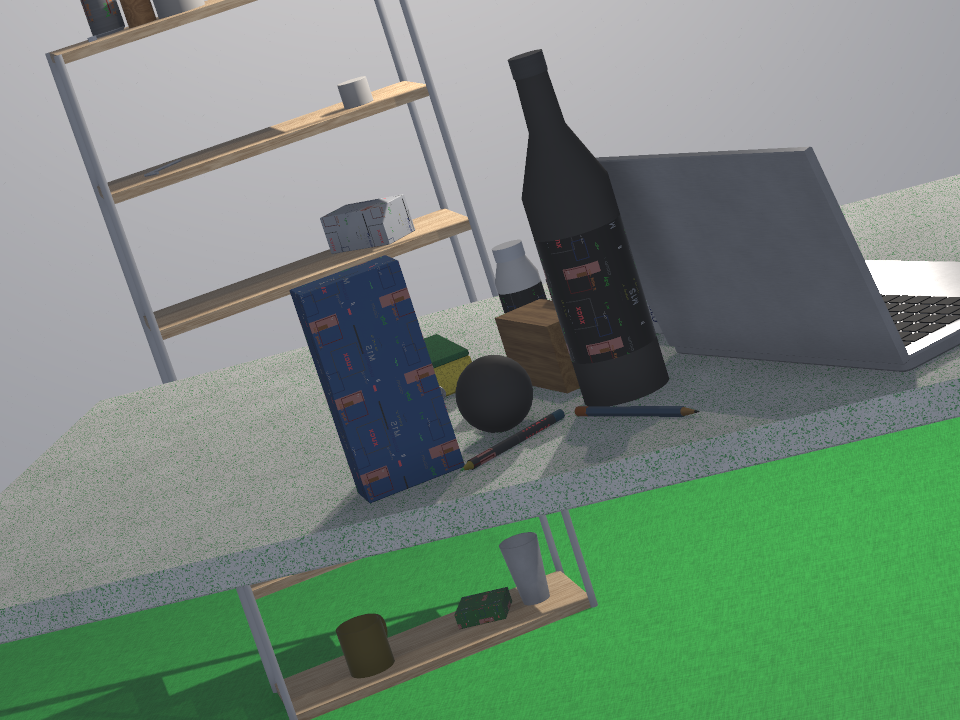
| farther from lens, the bottle located at (x=584, y=251) or the spot at (x=719, y=634) | the spot at (x=719, y=634) |
| farther from lens, the spot at (x=194, y=256) or the pen located at (x=514, y=440) | the spot at (x=194, y=256) |
| farther from lens, the pencil located at (x=634, y=411) or the spot at (x=191, y=170) | the spot at (x=191, y=170) |
| farther from lens, the spot at (x=898, y=359) or the spot at (x=527, y=323) | the spot at (x=527, y=323) |
| farther from lens, the spot at (x=116, y=322) or the spot at (x=375, y=482) | the spot at (x=116, y=322) |
| camera depth of the ball located at (x=494, y=393) | 1.8 meters |
| direct distance the pencil located at (x=634, y=411)–the pen located at (x=514, y=440) | 0.1 meters |
